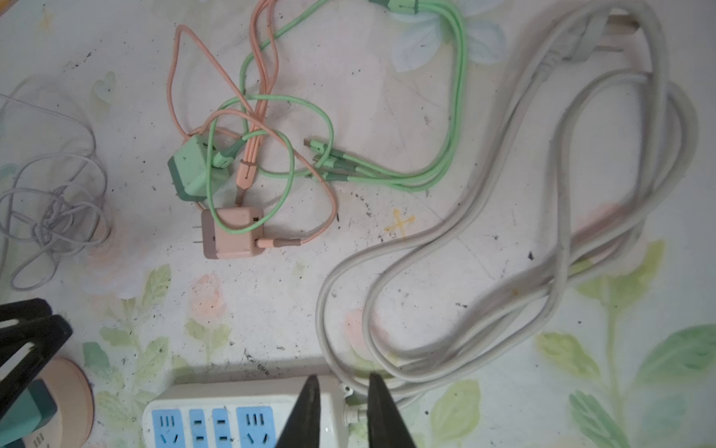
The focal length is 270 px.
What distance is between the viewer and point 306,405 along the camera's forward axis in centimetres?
7.5

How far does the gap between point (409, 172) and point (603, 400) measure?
20.3 cm

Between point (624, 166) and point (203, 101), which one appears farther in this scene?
point (203, 101)

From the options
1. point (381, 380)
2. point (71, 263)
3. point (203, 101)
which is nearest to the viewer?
point (381, 380)

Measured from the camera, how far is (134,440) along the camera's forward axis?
26.5 centimetres

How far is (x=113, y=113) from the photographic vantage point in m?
0.289

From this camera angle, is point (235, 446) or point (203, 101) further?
point (203, 101)

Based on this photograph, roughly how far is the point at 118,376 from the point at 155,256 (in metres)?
0.133

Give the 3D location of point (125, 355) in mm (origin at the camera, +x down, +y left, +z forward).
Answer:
(134, 255, 272)

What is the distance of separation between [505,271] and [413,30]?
19.4 centimetres

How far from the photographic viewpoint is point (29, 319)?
6.50 inches

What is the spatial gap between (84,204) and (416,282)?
0.355m

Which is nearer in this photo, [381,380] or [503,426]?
[381,380]

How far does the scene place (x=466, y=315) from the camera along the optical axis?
21.0 cm

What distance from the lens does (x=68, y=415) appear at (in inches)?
9.98

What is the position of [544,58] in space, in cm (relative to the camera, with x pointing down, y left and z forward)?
(-10.0, -12.1, 18.5)

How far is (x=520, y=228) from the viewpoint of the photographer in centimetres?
20.5

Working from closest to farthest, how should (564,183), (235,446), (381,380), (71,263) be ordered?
1. (381,380)
2. (564,183)
3. (235,446)
4. (71,263)

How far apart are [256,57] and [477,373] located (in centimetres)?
31.2

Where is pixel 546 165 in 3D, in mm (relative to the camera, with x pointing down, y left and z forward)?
(-39, -137, 204)

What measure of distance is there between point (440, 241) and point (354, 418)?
14.7 centimetres

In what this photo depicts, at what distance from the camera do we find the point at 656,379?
7.31 inches

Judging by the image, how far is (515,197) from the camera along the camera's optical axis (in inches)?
8.14
